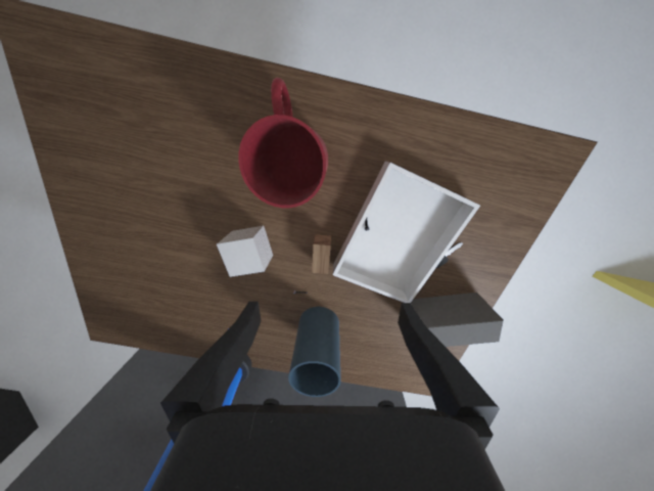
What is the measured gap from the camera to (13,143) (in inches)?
40.41

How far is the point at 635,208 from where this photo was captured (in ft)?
3.513

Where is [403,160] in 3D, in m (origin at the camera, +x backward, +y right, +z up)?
(-0.308, 0.103, 0.116)

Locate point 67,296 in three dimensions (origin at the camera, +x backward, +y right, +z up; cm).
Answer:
(-137.0, -156.2, -30.5)

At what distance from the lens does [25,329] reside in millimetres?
1492

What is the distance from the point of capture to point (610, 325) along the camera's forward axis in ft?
4.442

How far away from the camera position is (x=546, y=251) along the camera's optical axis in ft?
3.841

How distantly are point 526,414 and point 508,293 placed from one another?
1.199m

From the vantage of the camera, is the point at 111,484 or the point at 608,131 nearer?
the point at 111,484

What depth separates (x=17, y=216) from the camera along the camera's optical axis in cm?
116.9

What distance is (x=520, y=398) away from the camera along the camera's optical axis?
1.639 metres

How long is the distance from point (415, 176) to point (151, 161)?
0.359m

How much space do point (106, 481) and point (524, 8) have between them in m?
1.706

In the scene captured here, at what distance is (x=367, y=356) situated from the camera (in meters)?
0.459

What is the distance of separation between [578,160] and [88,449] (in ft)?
3.110

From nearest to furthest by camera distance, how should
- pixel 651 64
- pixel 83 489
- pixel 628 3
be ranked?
pixel 83 489 → pixel 628 3 → pixel 651 64

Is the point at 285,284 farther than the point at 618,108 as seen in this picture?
No

